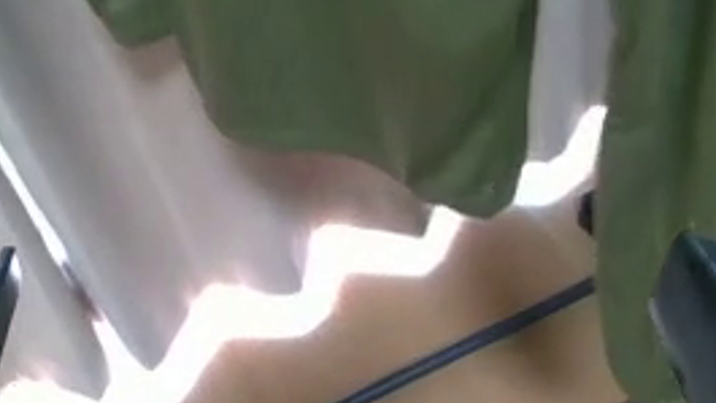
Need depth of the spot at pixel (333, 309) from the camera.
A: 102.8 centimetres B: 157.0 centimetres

A

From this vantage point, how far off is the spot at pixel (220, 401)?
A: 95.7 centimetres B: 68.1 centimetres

A

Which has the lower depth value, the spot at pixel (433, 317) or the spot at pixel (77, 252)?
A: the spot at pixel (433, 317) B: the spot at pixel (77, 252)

B

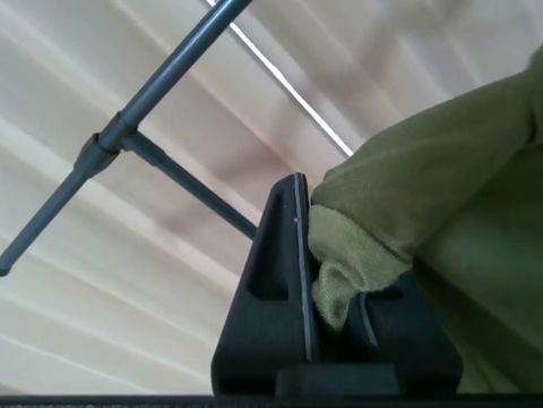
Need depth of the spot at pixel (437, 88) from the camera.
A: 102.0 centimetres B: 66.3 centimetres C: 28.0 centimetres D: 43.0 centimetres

B

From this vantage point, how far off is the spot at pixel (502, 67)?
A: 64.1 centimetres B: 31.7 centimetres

A

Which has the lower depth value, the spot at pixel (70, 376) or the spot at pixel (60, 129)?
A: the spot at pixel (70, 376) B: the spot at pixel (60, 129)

B

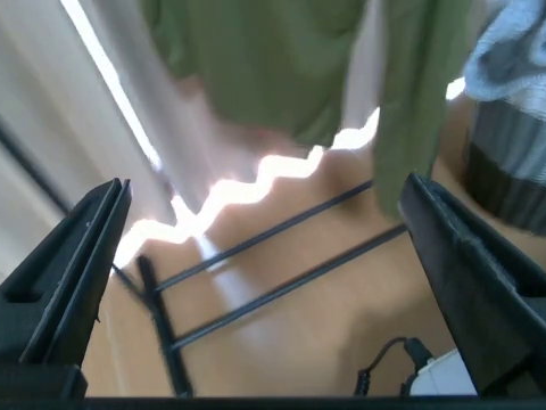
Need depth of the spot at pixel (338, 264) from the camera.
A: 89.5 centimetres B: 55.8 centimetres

A

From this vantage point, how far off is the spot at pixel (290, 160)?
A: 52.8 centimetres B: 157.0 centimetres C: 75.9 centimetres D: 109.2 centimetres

D

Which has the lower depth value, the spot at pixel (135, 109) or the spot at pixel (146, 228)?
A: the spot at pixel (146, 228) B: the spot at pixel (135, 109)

B

